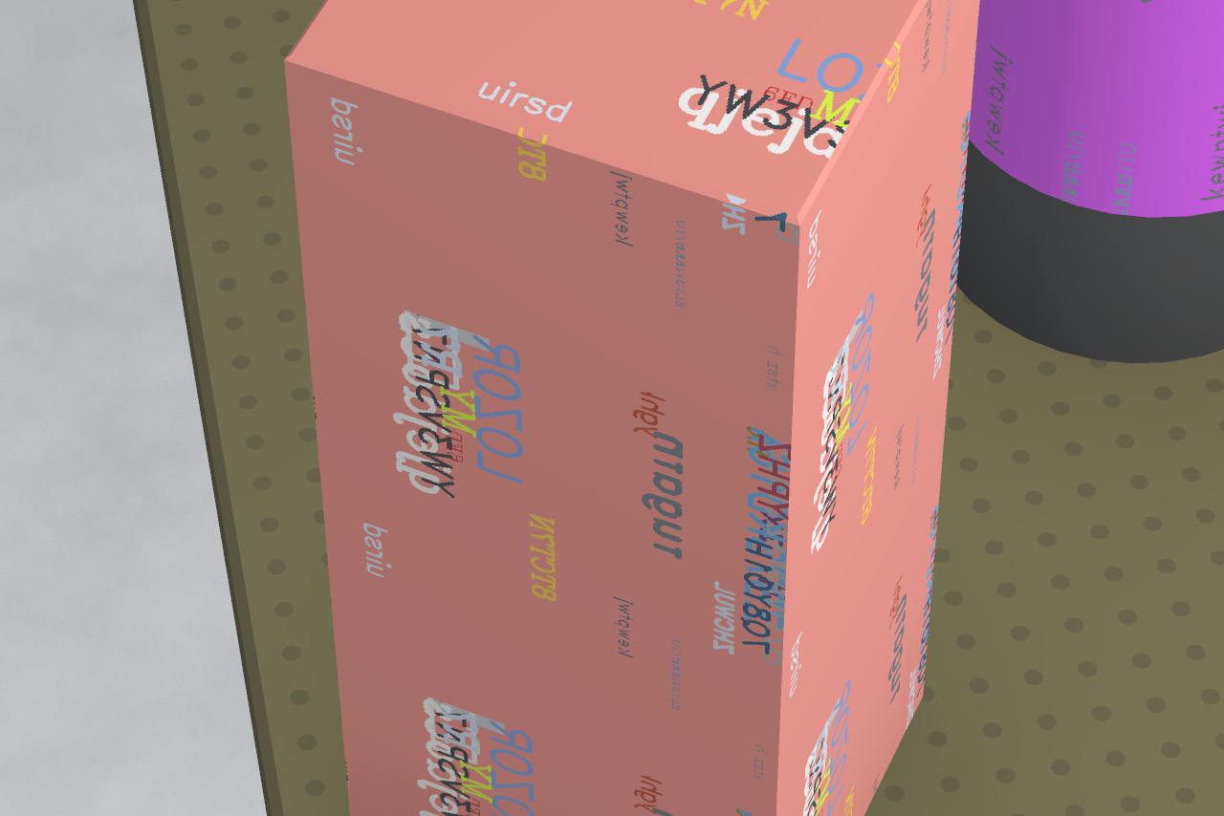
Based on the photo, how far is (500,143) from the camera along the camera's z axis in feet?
1.983

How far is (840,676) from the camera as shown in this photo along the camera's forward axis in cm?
70.7

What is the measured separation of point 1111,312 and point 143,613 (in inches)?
36.76

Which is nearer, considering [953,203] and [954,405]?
[953,203]

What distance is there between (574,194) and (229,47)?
0.287 meters

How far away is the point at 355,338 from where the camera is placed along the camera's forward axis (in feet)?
2.134

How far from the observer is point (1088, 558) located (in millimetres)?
799

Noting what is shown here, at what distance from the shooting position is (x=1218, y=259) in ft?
2.652

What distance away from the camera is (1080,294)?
81.6 centimetres

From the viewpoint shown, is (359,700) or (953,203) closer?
(953,203)

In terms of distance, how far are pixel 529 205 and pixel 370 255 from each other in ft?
0.108

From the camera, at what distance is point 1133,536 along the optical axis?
2.631 feet

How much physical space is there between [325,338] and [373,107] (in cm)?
5.4

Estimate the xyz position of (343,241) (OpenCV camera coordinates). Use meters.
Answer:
(-0.038, -0.023, 0.635)

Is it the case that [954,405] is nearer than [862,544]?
No

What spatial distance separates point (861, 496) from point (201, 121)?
232 mm

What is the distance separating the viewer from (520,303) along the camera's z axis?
62.8 centimetres

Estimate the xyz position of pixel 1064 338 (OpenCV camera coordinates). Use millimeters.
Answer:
(83, -13, 826)

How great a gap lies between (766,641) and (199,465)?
110.6cm

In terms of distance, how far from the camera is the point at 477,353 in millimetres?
641

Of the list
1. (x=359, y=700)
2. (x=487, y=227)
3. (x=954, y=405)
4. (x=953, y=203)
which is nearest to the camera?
(x=487, y=227)

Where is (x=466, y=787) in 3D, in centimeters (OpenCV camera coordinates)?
(-2.3, 6.1, 72.7)

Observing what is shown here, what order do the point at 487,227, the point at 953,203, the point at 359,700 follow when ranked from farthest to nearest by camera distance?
the point at 359,700, the point at 953,203, the point at 487,227
